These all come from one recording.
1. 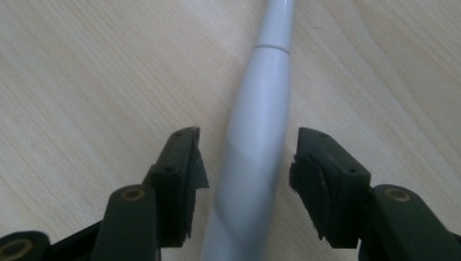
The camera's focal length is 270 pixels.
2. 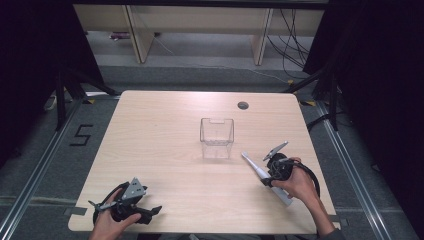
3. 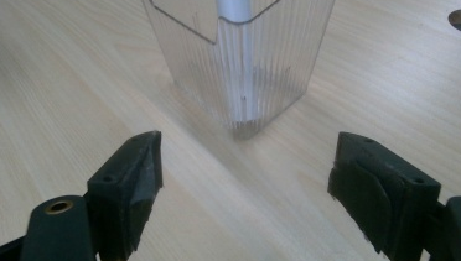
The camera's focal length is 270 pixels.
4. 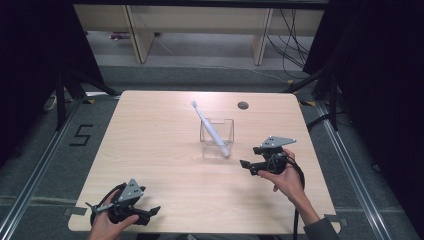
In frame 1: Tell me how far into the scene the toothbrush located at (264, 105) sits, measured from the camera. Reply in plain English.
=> That's 9.5 centimetres.
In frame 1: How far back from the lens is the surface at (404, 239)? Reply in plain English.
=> It's 5.4 centimetres away.
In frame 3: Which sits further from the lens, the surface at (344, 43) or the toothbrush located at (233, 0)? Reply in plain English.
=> I'd go with the surface at (344, 43).
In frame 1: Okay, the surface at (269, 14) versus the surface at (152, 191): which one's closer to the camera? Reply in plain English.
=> The surface at (152, 191) is nearer.
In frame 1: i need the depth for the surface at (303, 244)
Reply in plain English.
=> Somewhere near 13.1 centimetres.
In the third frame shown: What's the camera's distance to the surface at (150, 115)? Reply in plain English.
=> 23.5 centimetres from the camera.
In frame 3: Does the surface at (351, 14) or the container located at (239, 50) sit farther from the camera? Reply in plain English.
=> Looks like the surface at (351, 14).
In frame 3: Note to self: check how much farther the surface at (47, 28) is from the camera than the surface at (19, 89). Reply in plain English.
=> The gap is 5.7 centimetres.
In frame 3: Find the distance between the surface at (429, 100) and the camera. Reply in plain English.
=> Depth: 22.6 centimetres.
